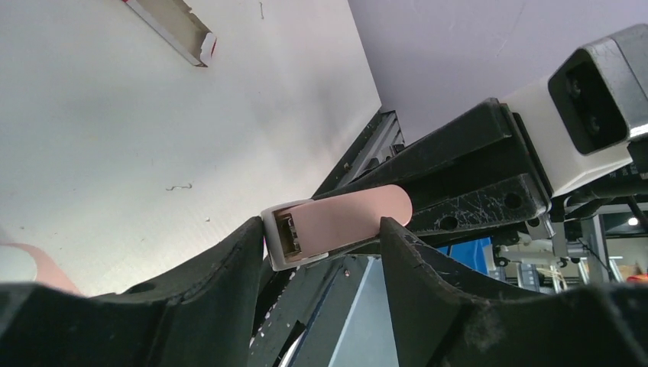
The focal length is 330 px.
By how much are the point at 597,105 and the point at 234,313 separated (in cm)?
16.2

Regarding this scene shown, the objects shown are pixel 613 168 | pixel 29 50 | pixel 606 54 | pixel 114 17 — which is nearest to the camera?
pixel 606 54

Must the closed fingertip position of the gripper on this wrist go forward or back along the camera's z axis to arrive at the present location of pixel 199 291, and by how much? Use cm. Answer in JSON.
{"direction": "back", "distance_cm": 7.8}

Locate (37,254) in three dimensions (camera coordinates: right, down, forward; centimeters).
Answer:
(-15.1, 3.6, 17.0)

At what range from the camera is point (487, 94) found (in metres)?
0.666

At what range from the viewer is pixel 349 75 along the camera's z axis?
0.574m

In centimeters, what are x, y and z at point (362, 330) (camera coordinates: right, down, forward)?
(5.0, 20.3, 46.3)

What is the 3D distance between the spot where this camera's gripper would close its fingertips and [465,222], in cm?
7.6

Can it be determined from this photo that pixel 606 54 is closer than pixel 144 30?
Yes

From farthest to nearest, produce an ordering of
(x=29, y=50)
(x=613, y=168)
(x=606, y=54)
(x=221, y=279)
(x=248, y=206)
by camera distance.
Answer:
(x=248, y=206)
(x=29, y=50)
(x=613, y=168)
(x=606, y=54)
(x=221, y=279)

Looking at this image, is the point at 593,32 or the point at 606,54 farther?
the point at 593,32

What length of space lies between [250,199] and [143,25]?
0.165 m

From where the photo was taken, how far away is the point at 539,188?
0.159 metres

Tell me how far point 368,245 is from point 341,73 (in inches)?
15.93

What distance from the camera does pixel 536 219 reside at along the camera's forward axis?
16.7 centimetres

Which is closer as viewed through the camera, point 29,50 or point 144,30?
point 29,50

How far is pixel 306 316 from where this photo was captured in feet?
1.180

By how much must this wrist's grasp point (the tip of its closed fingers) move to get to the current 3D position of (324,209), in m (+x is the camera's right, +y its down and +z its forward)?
(0.001, -0.007, -0.008)

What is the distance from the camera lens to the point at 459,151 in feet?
0.566

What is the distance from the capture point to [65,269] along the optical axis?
182mm

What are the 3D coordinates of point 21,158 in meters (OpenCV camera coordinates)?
(-0.162, -0.015, 0.173)

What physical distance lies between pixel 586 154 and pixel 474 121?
52mm

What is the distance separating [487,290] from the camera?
6.7cm

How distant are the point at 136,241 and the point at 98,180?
1.81 inches

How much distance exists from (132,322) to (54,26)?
0.231 meters

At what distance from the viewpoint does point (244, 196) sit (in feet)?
1.022

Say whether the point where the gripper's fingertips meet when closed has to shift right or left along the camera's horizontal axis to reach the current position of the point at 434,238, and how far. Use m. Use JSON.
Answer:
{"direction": "right", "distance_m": 0.061}
